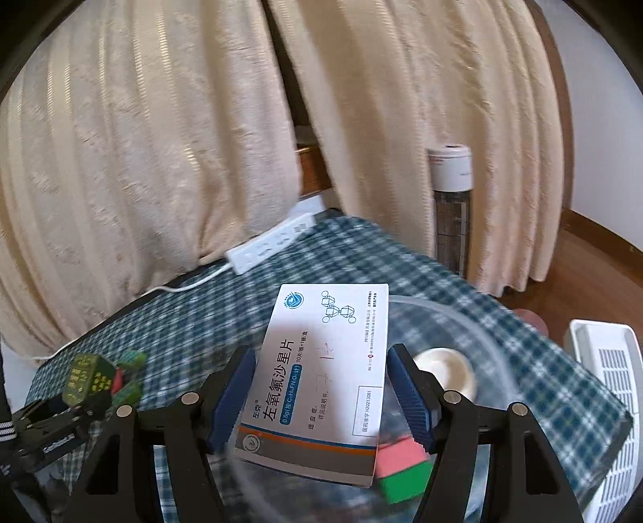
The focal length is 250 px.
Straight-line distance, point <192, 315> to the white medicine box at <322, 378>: 14 in.
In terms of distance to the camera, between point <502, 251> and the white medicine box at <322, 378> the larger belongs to point <502, 251>.
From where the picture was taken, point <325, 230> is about 19 in away.
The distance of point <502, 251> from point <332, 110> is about 36 in.
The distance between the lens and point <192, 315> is 15 in.
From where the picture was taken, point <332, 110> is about 17 in away.
